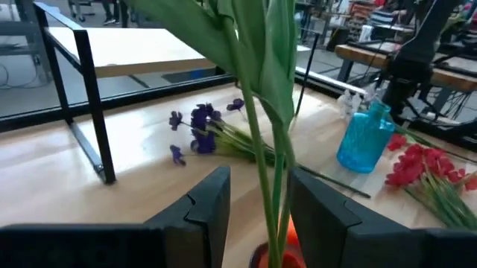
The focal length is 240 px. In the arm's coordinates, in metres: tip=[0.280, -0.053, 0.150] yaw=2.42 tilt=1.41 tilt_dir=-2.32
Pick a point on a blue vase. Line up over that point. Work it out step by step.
Blue vase: pixel (370, 129)
Going straight down, the gripper lands: below the image
Gap right in the image: about 0.206 m
Gap up in the image: about 0.244 m
Image right, in the arm's axes = (cos(yaw), sin(yaw)) = (cos(2.42), sin(2.42)) = (-0.751, 0.661)
Image up, in the arm's axes = (-sin(yaw), cos(yaw)) = (-0.661, -0.751)
Move = gap right * image right + gap up * image up = 0.206 * (-0.751, 0.661) + 0.244 * (-0.661, -0.751) = (-0.316, -0.047) m
New position = tip + move = (0.280, -0.053) + (-0.316, -0.047) = (-0.036, -0.100) m
Distance to move = sqrt((-0.316)^2 + (-0.047)^2) = 0.319 m
Lined up already (within 0.02 m)? 0.319 >= 0.02, so no
